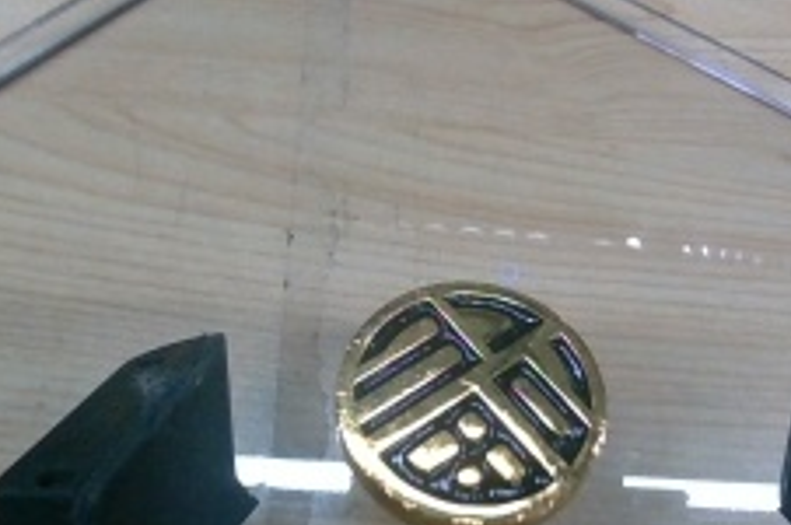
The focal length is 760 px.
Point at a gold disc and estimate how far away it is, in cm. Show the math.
Position in the image: (470, 376)
Edges: (337, 409), (603, 409)
Size in the image = 603 - 337 = 266 px
Real size ~ 3.2 cm
Distance from the camera = focal length * real size / size in the image = 760 * 3.2 / 266 = 9.1 cm
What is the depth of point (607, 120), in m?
0.167
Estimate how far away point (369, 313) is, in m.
0.136
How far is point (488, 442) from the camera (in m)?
0.089
